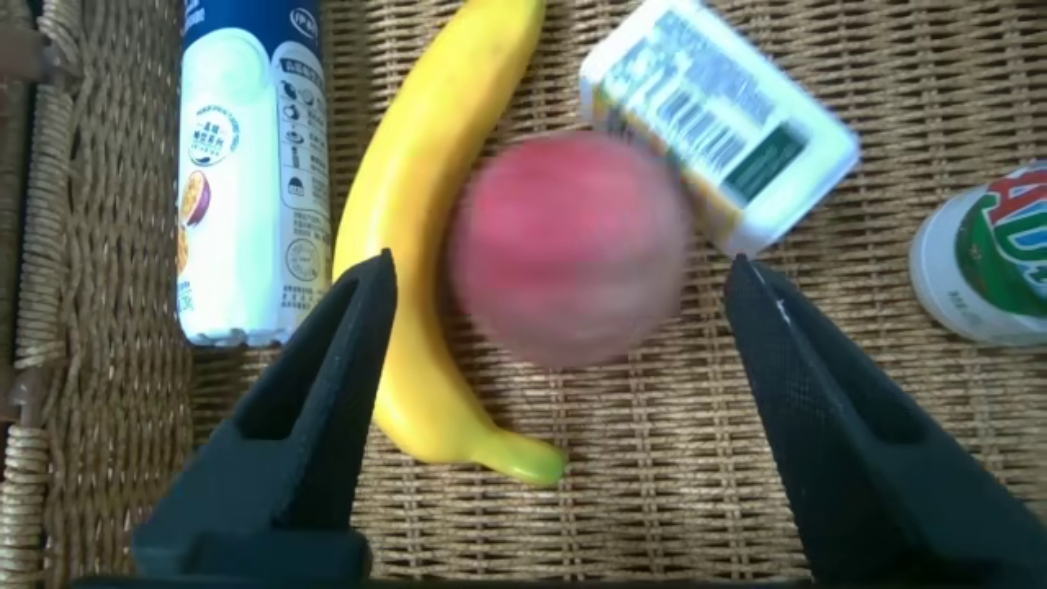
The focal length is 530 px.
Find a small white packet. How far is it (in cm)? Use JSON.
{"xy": [718, 121], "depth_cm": 15.7}
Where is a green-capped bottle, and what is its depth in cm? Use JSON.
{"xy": [990, 254], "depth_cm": 14.3}
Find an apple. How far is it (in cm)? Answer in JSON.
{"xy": [571, 246], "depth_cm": 13.3}
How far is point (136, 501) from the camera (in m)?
0.185
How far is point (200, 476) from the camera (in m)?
0.071
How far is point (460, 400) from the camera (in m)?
0.177
